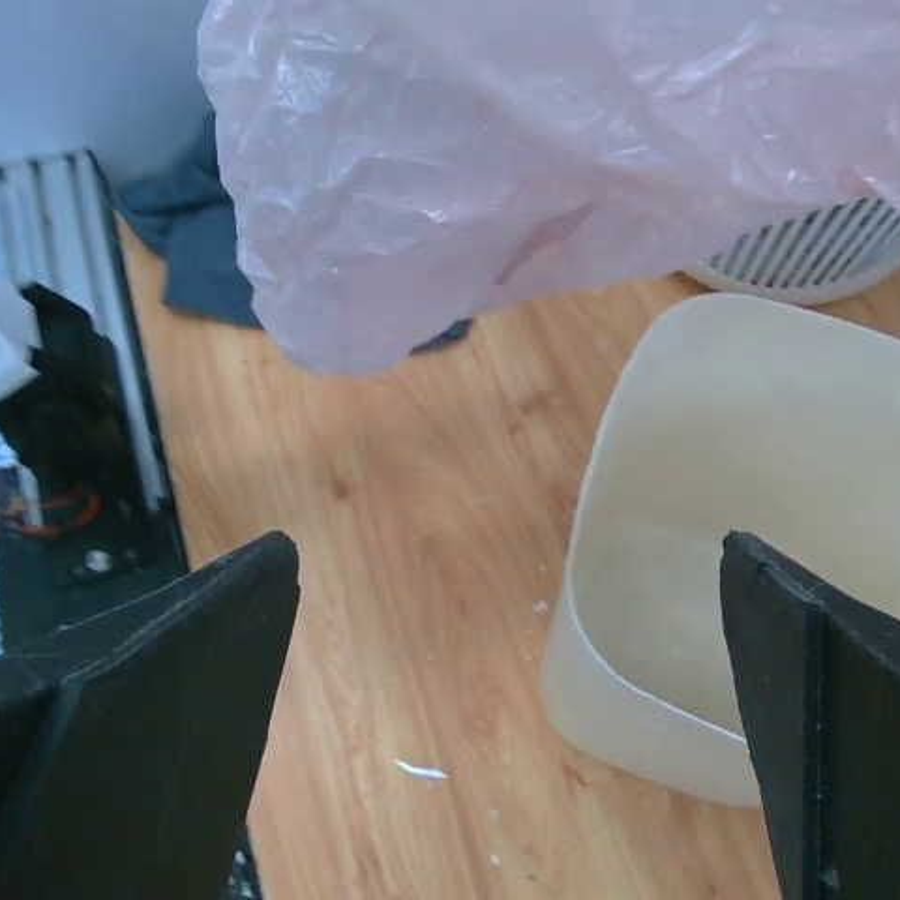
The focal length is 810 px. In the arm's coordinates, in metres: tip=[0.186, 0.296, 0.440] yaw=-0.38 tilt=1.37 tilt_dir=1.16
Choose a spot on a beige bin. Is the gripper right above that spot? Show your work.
Beige bin: at (797, 432)
Going straight down, the gripper lands at: (450, 788)
Error right in the image: about 0.182 m
Error up in the image: about 0.172 m
Image right, in the arm's axes = (cos(yaw), sin(yaw)) = (cos(-0.38), sin(-0.38)) = (0.929, -0.371)
Image up, in the arm's axes = (-sin(yaw), cos(yaw)) = (0.371, 0.929)
Move = error right * image right + error up * image up = 0.182 * (0.929, -0.371) + 0.172 * (0.371, 0.929) = (0.233, 0.092) m
Goal = tip + move = (0.186, 0.296) + (0.233, 0.092) = (0.419, 0.388) m
Length of the move = sqrt(0.233^2 + 0.092^2) = 0.251 m
Lined up (within 0.02 m)? 0.251 >= 0.02, so no
